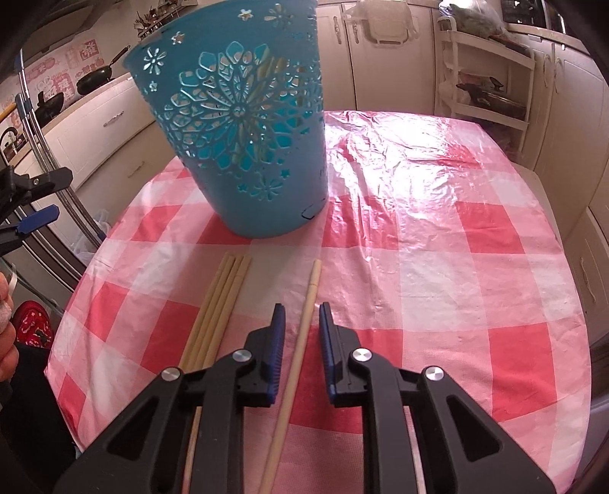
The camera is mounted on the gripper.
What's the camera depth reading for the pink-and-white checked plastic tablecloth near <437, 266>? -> 126mm
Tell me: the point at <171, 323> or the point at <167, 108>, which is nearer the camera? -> the point at <167, 108>
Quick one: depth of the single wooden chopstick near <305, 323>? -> 121mm
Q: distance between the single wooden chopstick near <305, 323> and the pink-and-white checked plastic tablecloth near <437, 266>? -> 86mm
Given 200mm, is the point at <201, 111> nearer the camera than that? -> yes
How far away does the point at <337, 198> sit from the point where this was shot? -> 179mm
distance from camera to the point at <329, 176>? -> 199mm
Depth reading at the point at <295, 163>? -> 129mm
